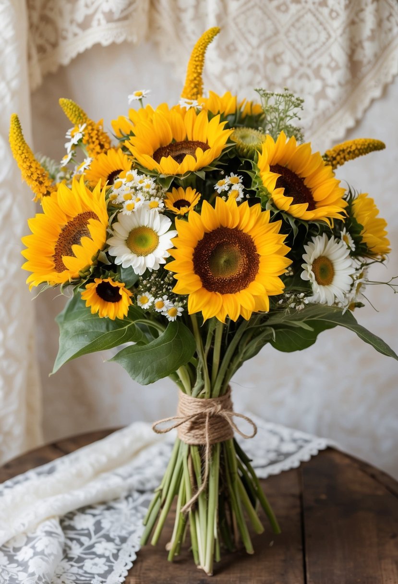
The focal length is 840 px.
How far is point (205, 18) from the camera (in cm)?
112.7
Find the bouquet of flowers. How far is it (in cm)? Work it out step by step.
Location: (202, 268)
Endpoints: (202, 35), (210, 571)
Size in the image = √((210 − 202)² + (571 − 35)²) = 536 px
Physical size ≈ 49.1 cm
Depth = focal length × physical size ÷ size in the image = 840 × 49.1 ÷ 536 = 76.9 cm
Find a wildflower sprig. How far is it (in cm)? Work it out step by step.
Location: (281, 113)
Endpoints: (265, 89), (297, 141)
Size in the image = √((297 − 265)² + (141 − 89)²) = 61 px
Physical size ≈ 6.0 cm
Depth = focal length × physical size ÷ size in the image = 840 × 6.0 ÷ 61 = 82.6 cm
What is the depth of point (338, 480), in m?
1.035
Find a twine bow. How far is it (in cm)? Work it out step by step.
Location: (203, 427)
Endpoints: (181, 511), (229, 388)
Size in the image = √((229 − 181)² + (511 − 388)²) = 132 px
Physical size ≈ 13.4 cm
Depth = focal length × physical size ÷ size in the image = 840 × 13.4 ÷ 132 = 85.3 cm
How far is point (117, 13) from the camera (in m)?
1.081
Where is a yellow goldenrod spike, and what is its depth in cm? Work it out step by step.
Location: (29, 162)
Endpoints: (11, 115), (44, 195)
Size in the image = √((44 − 11)² + (195 − 115)²) = 87 px
Physical size ≈ 8.1 cm
Depth = focal length × physical size ÷ size in the image = 840 × 8.1 ÷ 87 = 78.2 cm
